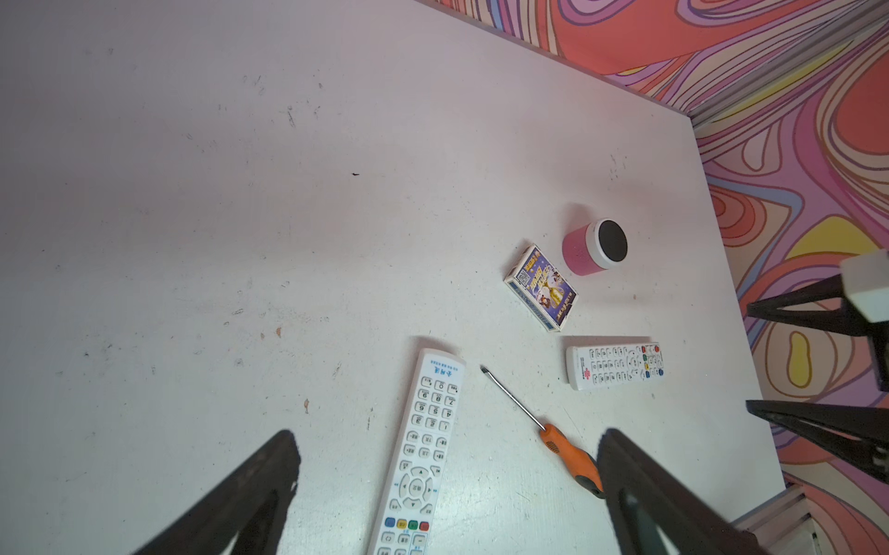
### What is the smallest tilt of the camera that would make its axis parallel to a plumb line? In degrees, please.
28 deg

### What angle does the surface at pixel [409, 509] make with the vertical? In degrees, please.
87 deg

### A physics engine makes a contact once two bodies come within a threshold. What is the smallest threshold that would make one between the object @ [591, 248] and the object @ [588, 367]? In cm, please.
8.9 centimeters

